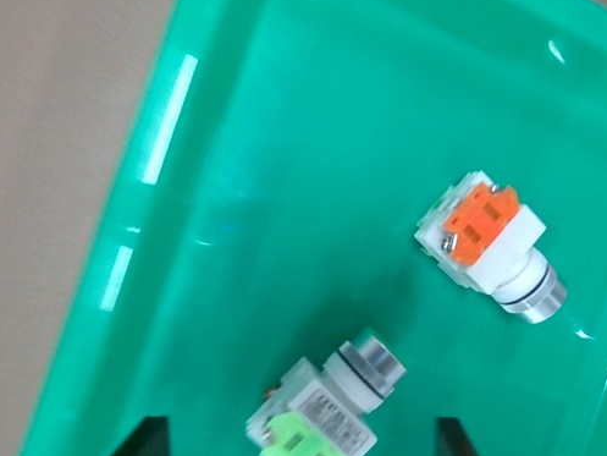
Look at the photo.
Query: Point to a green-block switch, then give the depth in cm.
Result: 319,422, 18 centimetres
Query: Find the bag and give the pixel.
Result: no bag in this image
